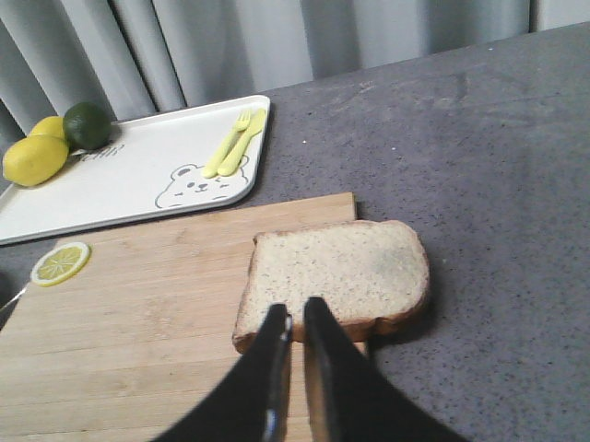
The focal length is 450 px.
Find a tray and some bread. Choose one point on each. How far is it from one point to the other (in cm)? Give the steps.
Tray: pixel (142, 177), depth ~ 58.9 cm
Bread: pixel (365, 266), depth ~ 32.9 cm
Gap in the image plane ~ 26.1 cm
Depth gap = 58.9 - 32.9 = 26.0 cm
Distance = sqrt(gap in the image plane**2 + depth gap**2) = sqrt(26.1**2 + 26.0**2) = 36.8 cm
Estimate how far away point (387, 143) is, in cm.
51.6
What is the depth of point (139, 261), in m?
0.43
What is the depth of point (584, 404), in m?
0.25
